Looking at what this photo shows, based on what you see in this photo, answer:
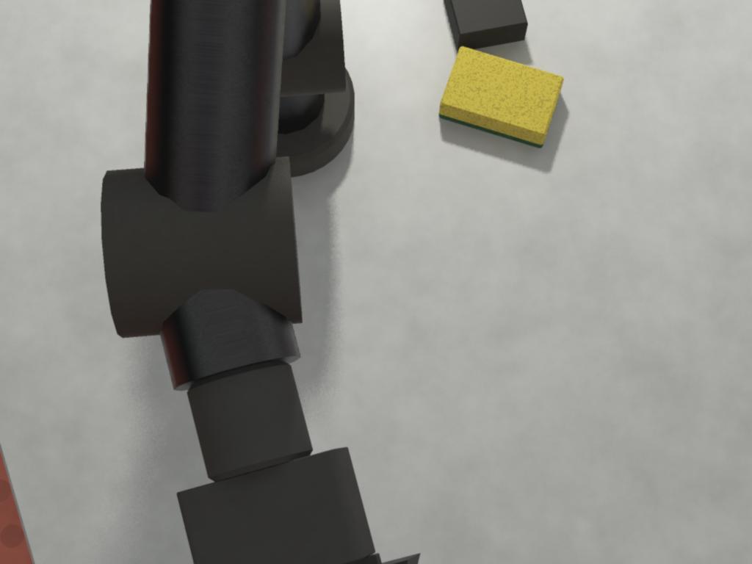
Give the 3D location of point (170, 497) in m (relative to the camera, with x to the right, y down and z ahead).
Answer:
(-0.155, 0.163, 1.087)

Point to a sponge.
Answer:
(500, 97)

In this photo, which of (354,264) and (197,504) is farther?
(354,264)

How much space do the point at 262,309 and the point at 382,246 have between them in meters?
0.430

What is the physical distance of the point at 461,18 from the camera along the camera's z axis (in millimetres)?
1201

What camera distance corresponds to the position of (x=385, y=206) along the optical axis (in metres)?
1.173

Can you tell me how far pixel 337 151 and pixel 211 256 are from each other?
0.465 metres

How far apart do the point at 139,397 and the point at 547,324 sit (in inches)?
12.80

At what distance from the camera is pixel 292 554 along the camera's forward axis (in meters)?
0.729

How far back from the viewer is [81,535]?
3.531ft

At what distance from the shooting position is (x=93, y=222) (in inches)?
45.85

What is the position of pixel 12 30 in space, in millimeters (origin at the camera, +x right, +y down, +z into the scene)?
(-310, -215, 1225)

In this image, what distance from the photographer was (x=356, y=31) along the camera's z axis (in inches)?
48.39

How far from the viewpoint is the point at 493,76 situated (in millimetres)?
1188

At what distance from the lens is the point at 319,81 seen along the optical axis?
1059 mm

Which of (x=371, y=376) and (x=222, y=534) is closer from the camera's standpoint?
(x=222, y=534)

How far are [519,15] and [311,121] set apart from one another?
0.663ft

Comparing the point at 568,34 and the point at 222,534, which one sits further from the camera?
the point at 568,34
